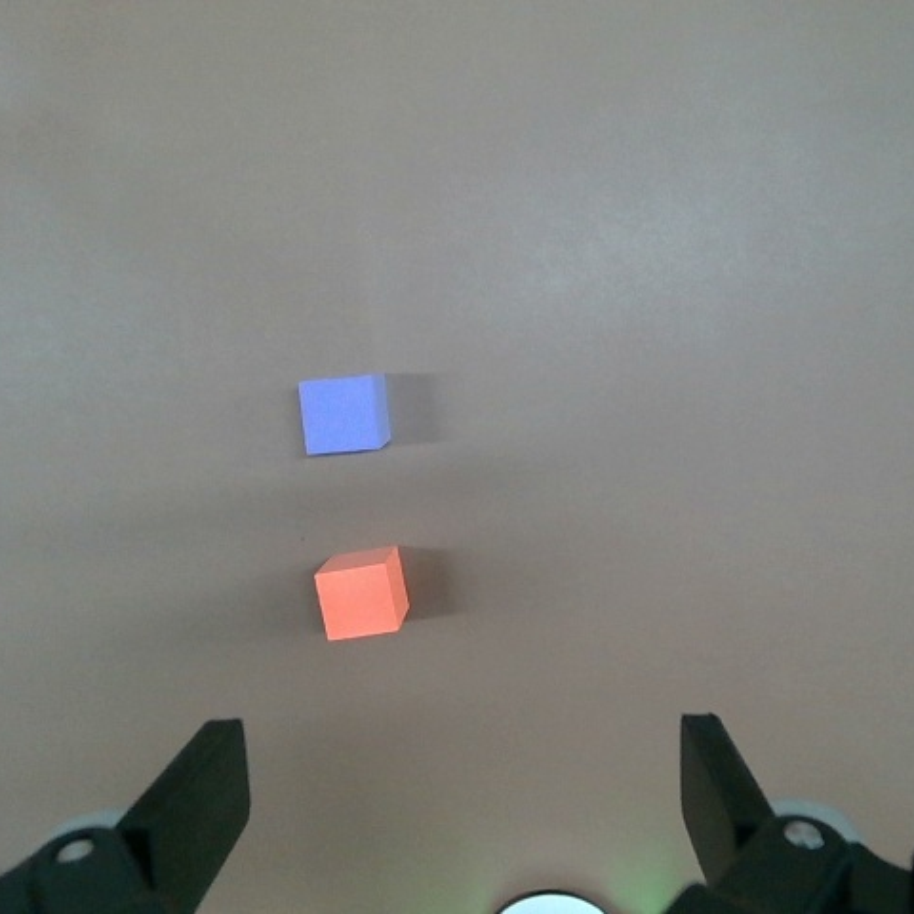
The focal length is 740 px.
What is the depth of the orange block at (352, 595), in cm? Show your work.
Physical span ~ 7.2 cm
Edges: (320, 601), (405, 587)
Span in pixels = sqrt((405 - 320)**2 + (601 - 587)**2) = 86 px
Depth = focal length * physical span / span in pixels = 740 * 7.2 / 86 = 62.0 cm
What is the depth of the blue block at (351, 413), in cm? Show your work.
Physical span ~ 6.8 cm
Edges: (303, 418), (387, 411)
Span in pixels = sqrt((387 - 303)**2 + (418 - 411)**2) = 84 px
Depth = focal length * physical span / span in pixels = 740 * 6.8 / 84 = 59.9 cm
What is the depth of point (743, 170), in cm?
62.0
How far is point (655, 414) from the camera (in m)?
0.66
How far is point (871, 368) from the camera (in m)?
0.65
